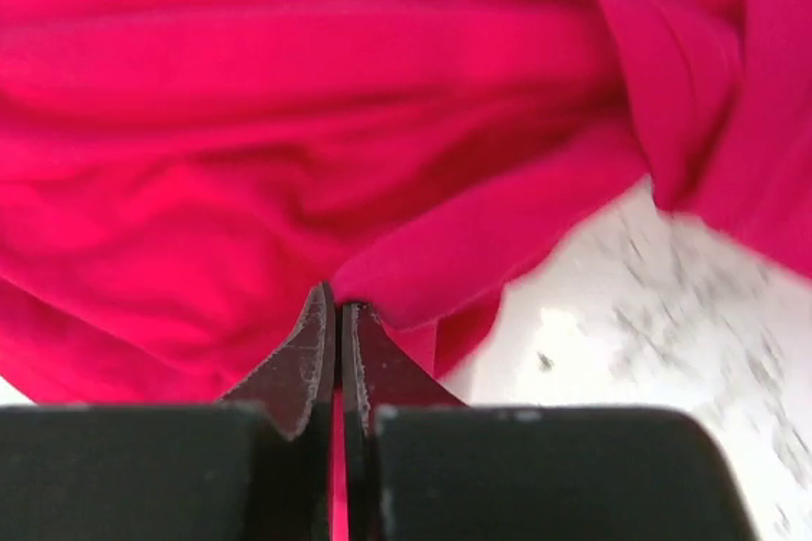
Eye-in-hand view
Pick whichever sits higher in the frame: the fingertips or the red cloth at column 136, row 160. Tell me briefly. The red cloth at column 136, row 160 is higher in the frame.
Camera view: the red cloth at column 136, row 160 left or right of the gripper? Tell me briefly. For the red cloth, it's left.
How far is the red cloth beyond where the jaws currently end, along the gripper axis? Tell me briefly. Roughly 4 inches.
